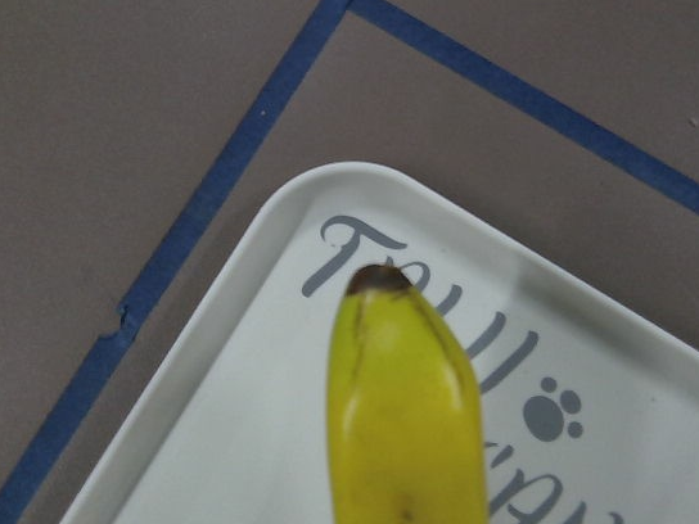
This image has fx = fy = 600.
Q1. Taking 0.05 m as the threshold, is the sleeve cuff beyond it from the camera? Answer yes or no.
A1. No sleeve cuff in view, so I can't say.

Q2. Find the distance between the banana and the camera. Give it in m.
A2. 0.132 m

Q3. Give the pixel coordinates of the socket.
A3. This image doesn't seem to have a socket in it.

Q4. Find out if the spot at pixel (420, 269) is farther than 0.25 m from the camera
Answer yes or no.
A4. no

